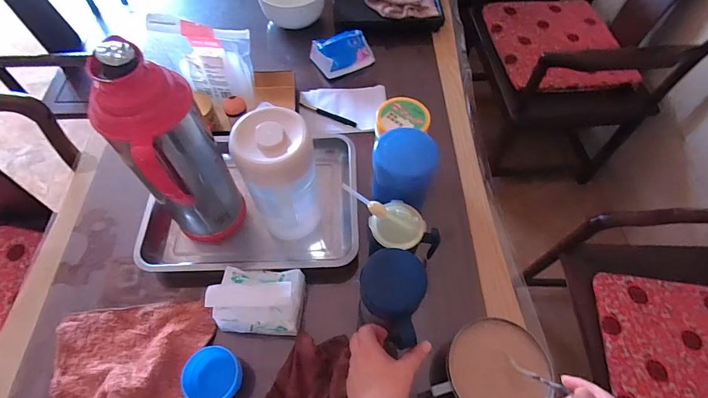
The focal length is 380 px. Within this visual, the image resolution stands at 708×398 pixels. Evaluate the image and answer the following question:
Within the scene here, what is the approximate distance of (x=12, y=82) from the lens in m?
1.268

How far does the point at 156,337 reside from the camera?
0.624m

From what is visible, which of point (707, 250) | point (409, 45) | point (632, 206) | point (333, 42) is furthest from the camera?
point (632, 206)

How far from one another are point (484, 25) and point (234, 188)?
4.248 ft

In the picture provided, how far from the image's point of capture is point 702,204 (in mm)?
1320

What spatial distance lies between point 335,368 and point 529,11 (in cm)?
159.5

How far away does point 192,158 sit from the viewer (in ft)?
1.927

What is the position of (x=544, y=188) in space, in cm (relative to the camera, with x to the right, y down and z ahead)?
(76.1, -4.1, 152.9)

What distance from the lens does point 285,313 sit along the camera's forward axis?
0.606 meters

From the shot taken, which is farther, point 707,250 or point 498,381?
point 707,250

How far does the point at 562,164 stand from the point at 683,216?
40.79 inches

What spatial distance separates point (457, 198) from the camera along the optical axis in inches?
31.26

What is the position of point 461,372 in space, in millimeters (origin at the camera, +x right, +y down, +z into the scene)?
(153, 247, 547)

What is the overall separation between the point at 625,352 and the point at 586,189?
0.749m

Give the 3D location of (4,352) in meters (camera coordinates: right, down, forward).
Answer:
(-0.582, 0.256, 0.638)

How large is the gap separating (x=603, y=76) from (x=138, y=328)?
5.283ft

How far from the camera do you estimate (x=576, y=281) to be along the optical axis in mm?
1017

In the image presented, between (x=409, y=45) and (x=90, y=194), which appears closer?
(x=90, y=194)

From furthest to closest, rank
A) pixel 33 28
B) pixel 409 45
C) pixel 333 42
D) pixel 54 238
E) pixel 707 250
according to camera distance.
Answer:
pixel 33 28 → pixel 707 250 → pixel 409 45 → pixel 333 42 → pixel 54 238

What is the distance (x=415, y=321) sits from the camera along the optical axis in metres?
0.727

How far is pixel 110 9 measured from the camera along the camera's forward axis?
5.771ft

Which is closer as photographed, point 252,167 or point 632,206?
point 252,167

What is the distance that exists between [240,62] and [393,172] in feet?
1.411
